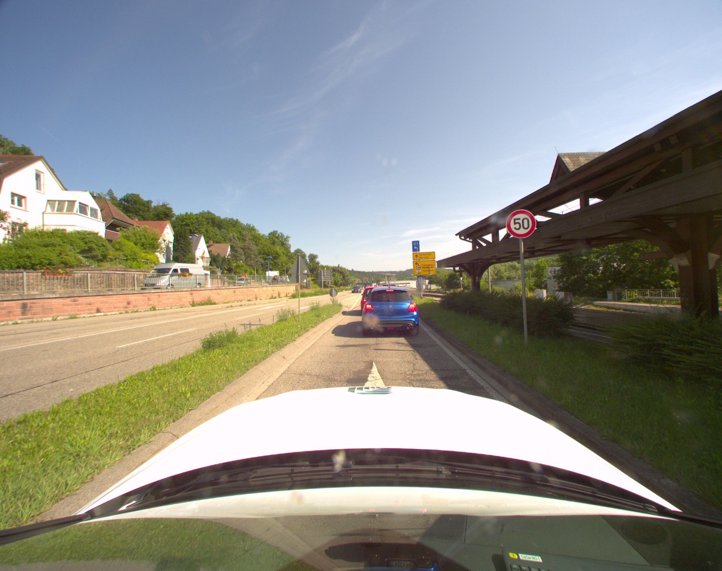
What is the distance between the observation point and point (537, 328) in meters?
6.65

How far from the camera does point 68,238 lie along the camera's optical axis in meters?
19.0

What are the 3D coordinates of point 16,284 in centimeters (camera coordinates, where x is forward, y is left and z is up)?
(1601, 2070, -5)

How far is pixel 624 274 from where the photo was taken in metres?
23.9

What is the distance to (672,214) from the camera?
527 centimetres

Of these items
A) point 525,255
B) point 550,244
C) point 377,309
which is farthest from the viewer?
point 525,255

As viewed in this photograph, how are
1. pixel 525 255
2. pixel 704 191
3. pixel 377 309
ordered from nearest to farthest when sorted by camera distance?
pixel 704 191 → pixel 377 309 → pixel 525 255

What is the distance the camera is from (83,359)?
6035 mm

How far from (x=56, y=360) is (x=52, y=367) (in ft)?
2.74

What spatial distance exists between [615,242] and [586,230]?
325 cm

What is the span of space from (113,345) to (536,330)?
37.0 feet

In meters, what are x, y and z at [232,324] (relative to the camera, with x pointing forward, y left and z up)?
(11.41, 5.66, -1.68)

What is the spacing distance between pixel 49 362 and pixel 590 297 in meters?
39.9

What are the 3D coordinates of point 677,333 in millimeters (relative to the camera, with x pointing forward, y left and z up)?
(3711, -4279, -671)

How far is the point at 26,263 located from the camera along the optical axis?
16422mm

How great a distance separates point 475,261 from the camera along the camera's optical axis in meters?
14.3

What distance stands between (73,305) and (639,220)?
2148 cm

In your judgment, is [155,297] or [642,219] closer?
[642,219]

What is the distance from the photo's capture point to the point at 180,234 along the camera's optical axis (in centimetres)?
5494

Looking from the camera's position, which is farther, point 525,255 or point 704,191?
point 525,255

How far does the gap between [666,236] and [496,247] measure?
4714 millimetres

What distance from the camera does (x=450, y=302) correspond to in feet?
43.5

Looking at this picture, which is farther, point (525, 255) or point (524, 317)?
point (525, 255)
